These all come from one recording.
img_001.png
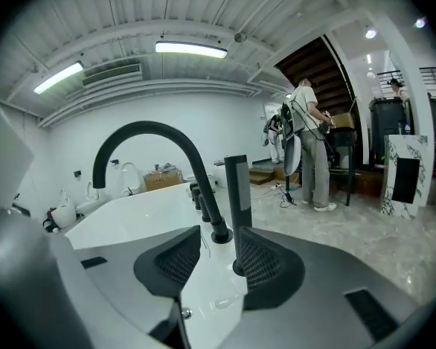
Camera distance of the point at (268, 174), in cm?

about 292 centimetres

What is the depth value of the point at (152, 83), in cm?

about 200 centimetres

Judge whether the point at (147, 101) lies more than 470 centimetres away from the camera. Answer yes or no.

no

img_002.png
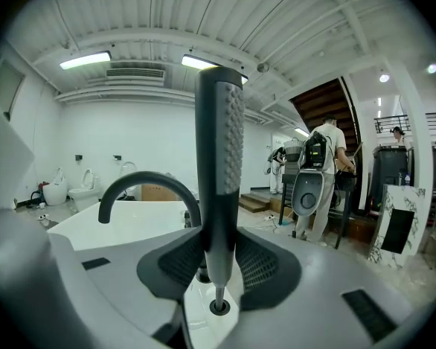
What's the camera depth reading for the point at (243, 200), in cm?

about 353 centimetres

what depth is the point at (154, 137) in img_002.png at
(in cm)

about 277 centimetres

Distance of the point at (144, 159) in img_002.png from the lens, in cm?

about 271 centimetres

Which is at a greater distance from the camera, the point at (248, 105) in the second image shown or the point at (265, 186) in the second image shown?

the point at (265, 186) in the second image shown

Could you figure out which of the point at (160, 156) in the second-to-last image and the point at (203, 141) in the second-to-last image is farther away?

the point at (203, 141) in the second-to-last image

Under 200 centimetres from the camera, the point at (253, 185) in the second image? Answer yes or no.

no

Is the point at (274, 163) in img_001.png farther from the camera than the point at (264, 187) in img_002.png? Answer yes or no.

no

